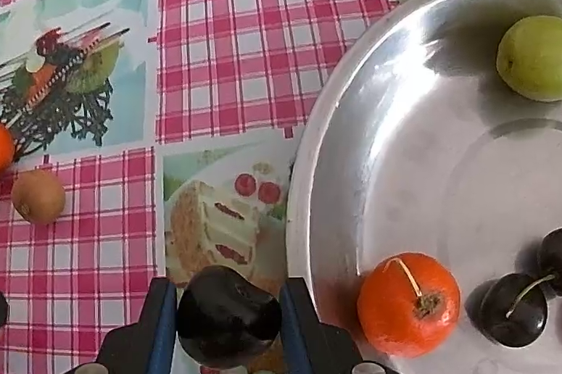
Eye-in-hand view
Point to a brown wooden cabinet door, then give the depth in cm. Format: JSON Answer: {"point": null, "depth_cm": null}
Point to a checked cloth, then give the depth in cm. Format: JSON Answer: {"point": [246, 5], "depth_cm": 22.0}
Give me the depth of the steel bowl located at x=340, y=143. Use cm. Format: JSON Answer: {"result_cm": 16.2}
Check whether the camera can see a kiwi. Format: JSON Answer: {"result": true}
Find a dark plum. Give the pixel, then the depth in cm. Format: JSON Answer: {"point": [228, 317], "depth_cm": 11.1}
